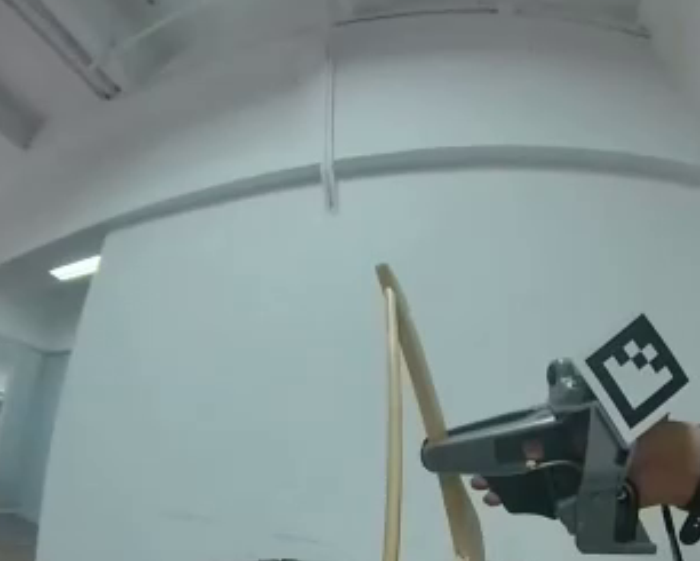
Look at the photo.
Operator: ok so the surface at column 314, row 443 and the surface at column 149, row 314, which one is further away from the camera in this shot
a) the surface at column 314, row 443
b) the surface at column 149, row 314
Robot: b) the surface at column 149, row 314
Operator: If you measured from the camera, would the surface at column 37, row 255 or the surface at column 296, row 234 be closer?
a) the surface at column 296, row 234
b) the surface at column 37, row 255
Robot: a) the surface at column 296, row 234
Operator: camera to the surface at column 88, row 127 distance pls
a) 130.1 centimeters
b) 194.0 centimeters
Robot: b) 194.0 centimeters
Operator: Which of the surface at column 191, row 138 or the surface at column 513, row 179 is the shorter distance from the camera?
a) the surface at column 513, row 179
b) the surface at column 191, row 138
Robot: a) the surface at column 513, row 179
